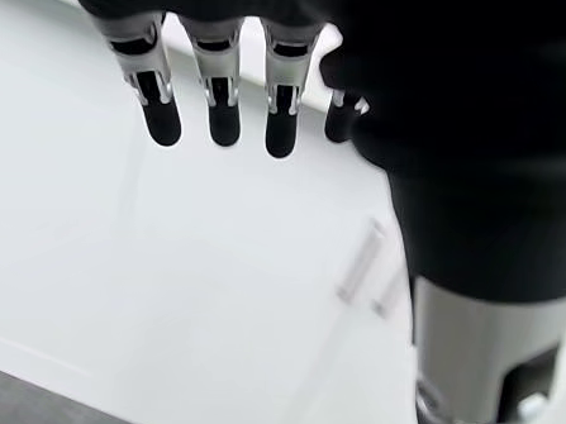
Estimate the camera's range to pixel (485, 396). (Unit: cm) Number only.
6.2
distance camera pixel (366, 171)
(Unit: cm) Number only.
56.8
distance camera pixel (331, 80)
(Unit: cm) Number only.
6.3
Does pixel (141, 185) lie beyond 140 cm of the camera? (Y/N)
N.
Depth estimate for pixel (63, 71), please. (Unit: cm) Number only.
61.4
how far away is pixel (222, 180) from the camera in this shot
(Unit: cm) Number only.
61.4
